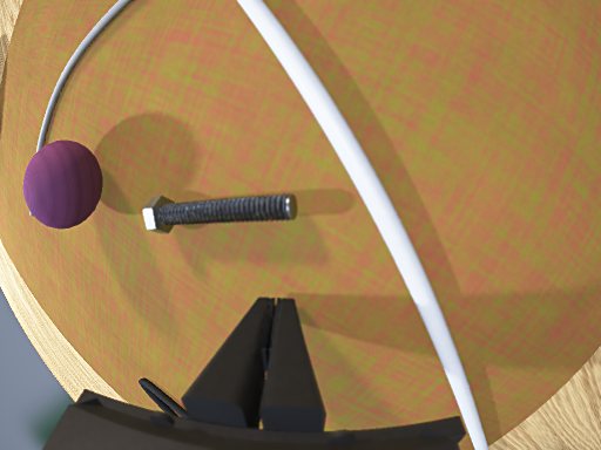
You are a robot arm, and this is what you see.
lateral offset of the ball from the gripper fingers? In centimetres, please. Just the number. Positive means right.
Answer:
-8.3
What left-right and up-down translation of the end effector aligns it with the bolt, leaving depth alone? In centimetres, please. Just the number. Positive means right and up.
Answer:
-1.7, +3.5
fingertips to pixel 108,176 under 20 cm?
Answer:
Yep.
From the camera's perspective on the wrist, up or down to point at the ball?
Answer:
up
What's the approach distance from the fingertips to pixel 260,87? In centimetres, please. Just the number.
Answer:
1.2
